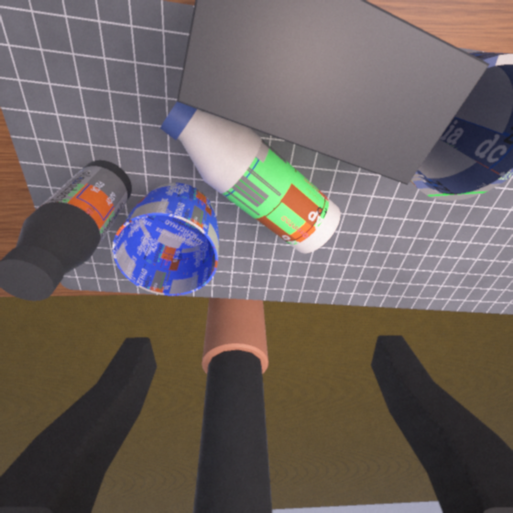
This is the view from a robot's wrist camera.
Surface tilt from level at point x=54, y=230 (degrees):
72
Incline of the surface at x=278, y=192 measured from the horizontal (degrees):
21
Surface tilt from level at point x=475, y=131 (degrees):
86
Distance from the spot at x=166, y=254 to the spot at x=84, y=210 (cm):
10
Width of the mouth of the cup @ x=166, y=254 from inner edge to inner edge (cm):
8
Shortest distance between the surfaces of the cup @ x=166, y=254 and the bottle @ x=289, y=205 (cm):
2
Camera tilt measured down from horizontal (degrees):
53
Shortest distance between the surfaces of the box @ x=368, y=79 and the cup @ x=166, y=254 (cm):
9
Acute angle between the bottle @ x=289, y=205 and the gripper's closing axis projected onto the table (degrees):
42
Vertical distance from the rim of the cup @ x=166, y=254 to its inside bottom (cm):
6
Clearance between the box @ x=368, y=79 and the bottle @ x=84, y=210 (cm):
11
